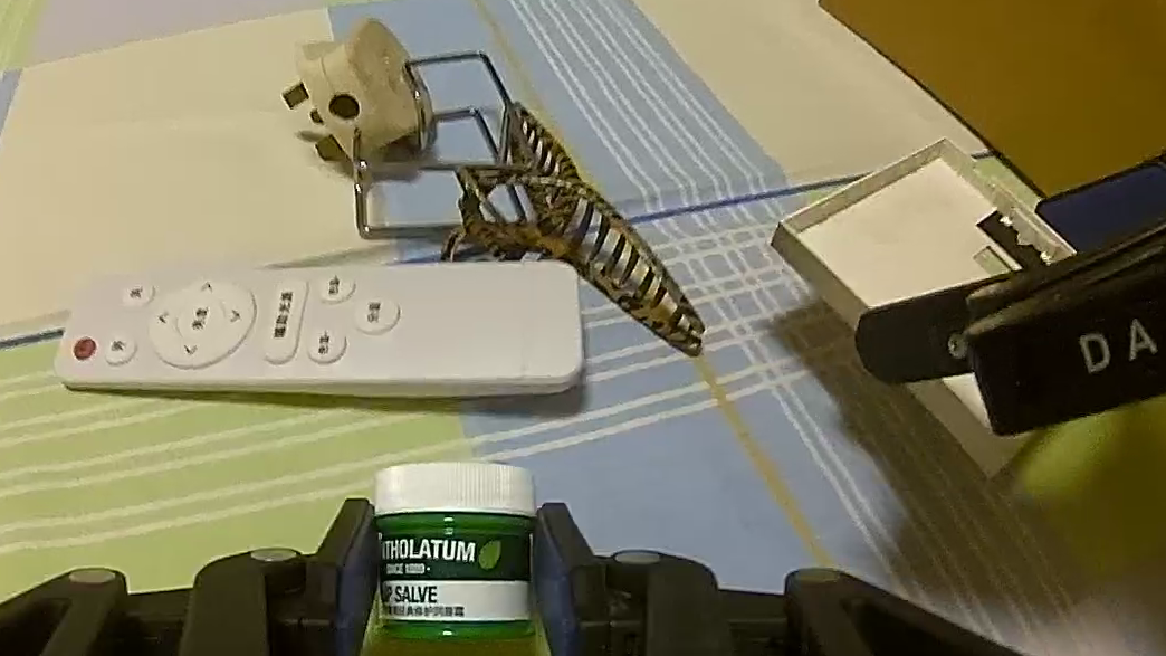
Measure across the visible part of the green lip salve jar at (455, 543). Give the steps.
Physical size ≈ 3.1 cm
Endpoints: (455, 463), (455, 638)
Apparent size = 638 − 463 = 175 px
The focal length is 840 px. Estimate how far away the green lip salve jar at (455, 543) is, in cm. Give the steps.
Distance from the camera = focal length × physical size / apparent size = 840 × 3.1 / 175 = 14.9 cm
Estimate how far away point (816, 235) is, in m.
0.21
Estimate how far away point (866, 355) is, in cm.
17.8
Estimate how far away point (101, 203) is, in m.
0.27
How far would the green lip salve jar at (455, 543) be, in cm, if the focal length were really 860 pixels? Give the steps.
Distance from the camera = focal length × physical size / apparent size = 860 × 3.1 / 175 = 15.2 cm
